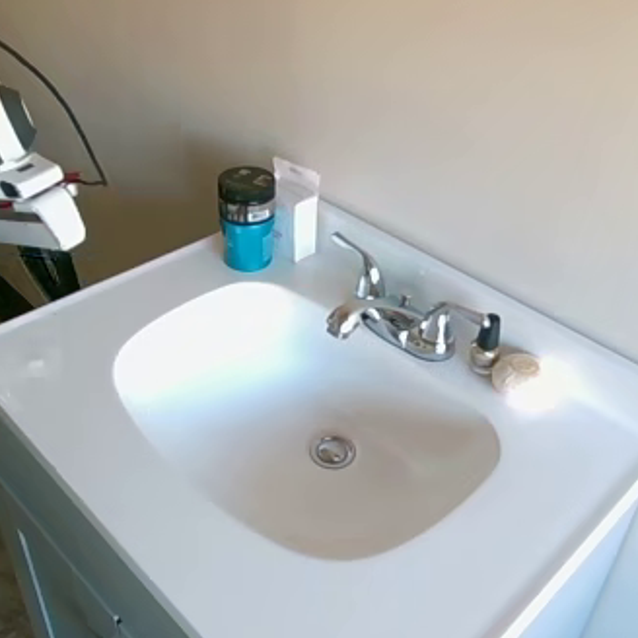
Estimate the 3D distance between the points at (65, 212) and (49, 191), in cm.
3.3
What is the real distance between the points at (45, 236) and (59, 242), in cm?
3.1
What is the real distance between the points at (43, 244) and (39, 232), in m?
0.018
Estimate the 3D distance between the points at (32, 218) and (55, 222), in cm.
5.4
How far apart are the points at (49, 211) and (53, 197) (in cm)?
2.0
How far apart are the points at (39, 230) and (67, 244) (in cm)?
4.8
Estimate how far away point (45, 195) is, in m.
0.951
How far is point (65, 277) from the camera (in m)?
1.042
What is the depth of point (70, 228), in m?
0.965
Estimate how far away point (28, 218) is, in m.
0.990
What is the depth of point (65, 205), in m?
0.960
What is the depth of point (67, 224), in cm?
96.1
